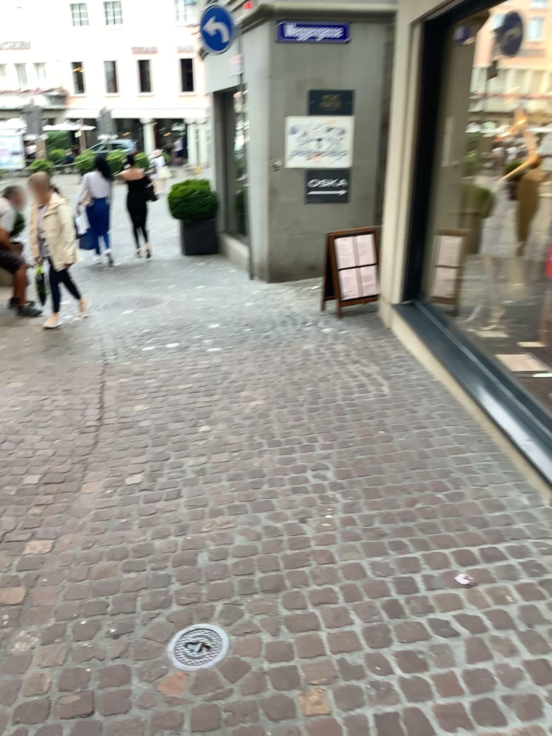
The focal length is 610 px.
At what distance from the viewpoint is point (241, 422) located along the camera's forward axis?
12.3ft

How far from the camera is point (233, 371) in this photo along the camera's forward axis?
184 inches

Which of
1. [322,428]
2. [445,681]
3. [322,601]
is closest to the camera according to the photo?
[445,681]

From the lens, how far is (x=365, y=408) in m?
3.88

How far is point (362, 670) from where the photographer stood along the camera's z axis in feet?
6.19

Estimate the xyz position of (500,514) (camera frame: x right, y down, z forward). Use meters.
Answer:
(0.99, 0.68, 2.68)

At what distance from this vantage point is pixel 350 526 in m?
2.63

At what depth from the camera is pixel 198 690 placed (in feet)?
6.04

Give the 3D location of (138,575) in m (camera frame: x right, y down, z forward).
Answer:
(-0.53, 0.83, 2.37)

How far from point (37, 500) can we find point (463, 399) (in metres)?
2.53

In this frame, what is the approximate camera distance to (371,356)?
16.0 ft

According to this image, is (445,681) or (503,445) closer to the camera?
(445,681)

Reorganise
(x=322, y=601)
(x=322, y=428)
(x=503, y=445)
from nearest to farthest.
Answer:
(x=322, y=601), (x=503, y=445), (x=322, y=428)

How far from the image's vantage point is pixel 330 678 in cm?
186

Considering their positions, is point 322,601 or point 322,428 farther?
point 322,428

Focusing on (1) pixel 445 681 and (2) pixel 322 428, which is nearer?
(1) pixel 445 681

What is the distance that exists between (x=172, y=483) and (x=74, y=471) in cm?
55

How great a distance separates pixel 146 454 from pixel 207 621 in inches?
55.1

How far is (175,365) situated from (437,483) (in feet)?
8.31

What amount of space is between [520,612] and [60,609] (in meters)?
1.61

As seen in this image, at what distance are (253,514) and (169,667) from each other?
0.90 metres

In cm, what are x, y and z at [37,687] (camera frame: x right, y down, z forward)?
(-72, 99, 186)

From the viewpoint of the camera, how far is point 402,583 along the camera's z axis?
2260 millimetres
